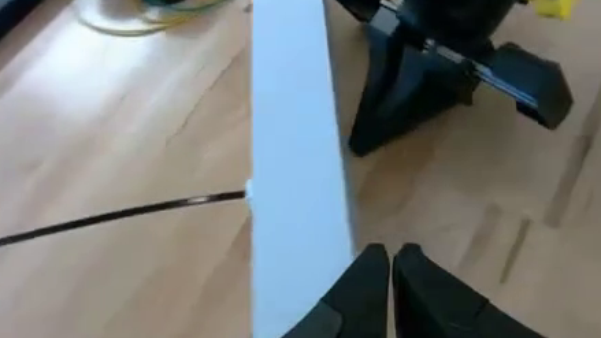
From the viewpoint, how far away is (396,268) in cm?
8.9

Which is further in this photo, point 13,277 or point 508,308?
point 13,277

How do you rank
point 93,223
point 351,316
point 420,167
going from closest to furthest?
point 351,316
point 420,167
point 93,223

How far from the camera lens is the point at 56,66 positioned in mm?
422

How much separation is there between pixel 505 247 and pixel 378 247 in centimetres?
18.5

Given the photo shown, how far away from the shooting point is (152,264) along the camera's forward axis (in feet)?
0.981

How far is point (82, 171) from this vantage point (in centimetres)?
35.3

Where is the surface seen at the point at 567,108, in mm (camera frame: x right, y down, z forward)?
(151, -34, 237)

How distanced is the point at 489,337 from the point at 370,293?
0.022 meters

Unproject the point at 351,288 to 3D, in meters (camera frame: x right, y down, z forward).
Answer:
(0.009, 0.021, 0.078)

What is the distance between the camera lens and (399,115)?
287 mm

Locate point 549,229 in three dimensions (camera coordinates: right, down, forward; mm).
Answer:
(150, 36, 252)

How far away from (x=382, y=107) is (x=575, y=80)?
0.143 m

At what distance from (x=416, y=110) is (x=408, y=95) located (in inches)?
0.53

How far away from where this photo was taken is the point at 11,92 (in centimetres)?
41.6

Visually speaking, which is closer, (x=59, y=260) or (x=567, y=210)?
(x=567, y=210)

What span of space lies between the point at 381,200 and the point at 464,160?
0.204ft

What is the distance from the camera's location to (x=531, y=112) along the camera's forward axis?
0.745ft

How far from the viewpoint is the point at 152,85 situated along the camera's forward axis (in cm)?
38.3

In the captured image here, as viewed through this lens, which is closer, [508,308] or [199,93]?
[508,308]

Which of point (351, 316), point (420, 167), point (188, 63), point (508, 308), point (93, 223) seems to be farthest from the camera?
point (188, 63)

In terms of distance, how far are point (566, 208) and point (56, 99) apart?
0.405 m

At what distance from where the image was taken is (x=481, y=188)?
275mm
